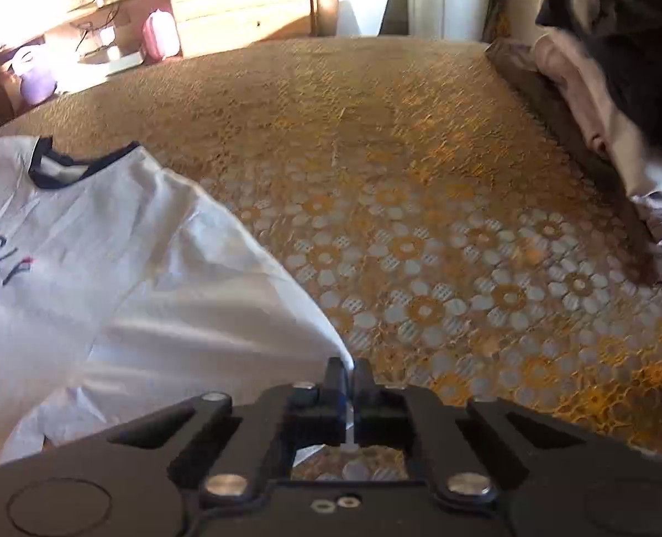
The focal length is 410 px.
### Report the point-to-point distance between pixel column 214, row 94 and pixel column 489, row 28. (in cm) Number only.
162.4

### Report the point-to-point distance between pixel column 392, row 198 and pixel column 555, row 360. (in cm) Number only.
15.1

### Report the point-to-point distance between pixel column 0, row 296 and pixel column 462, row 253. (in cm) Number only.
33.2

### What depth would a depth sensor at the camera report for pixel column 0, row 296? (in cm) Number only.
23.5

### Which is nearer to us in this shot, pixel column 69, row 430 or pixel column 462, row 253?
pixel column 69, row 430

